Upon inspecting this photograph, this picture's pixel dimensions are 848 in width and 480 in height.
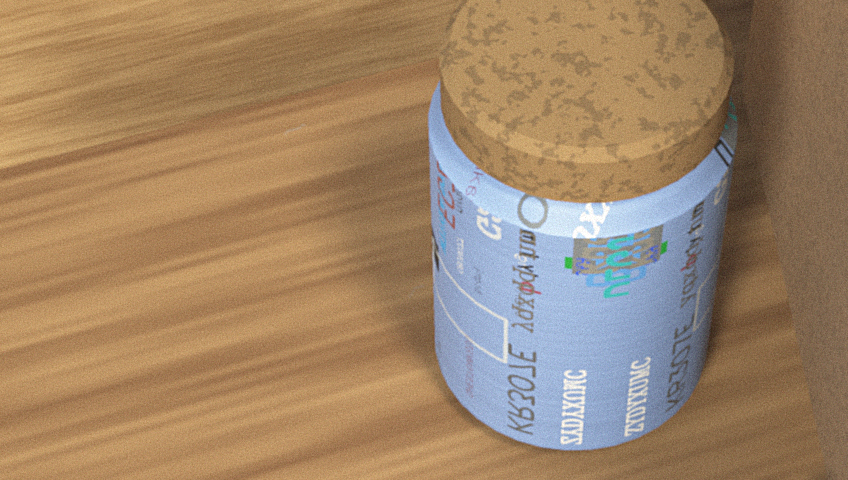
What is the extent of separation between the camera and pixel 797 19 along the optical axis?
42.9 centimetres

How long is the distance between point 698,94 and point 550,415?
84mm

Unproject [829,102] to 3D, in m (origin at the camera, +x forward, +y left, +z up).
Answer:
(0.402, -0.082, 0.028)

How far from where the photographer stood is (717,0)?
1.706 ft

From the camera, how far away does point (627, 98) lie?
364mm

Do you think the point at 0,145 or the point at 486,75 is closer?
the point at 486,75

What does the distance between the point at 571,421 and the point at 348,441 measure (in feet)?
0.167

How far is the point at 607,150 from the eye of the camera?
0.357 metres

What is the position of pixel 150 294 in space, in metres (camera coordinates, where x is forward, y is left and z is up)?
(0.461, 0.064, -0.013)

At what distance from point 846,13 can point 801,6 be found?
0.041 m

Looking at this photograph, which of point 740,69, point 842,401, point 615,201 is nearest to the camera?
point 615,201

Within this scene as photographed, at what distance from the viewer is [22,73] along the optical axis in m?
0.944

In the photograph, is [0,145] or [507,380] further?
[0,145]

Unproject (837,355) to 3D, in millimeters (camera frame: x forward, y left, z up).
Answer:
(408, -85, -24)

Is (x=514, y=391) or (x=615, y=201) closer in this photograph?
(x=615, y=201)

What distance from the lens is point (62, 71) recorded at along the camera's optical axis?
0.952 m

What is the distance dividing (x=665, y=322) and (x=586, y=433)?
3.5 cm

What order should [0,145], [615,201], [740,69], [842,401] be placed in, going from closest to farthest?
1. [615,201]
2. [842,401]
3. [740,69]
4. [0,145]

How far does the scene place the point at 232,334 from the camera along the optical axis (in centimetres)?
45.3

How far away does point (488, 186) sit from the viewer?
374mm

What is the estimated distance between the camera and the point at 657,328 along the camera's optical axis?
1.303 feet

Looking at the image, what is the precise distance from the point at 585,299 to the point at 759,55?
4.60 inches

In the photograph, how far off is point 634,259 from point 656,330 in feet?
0.087
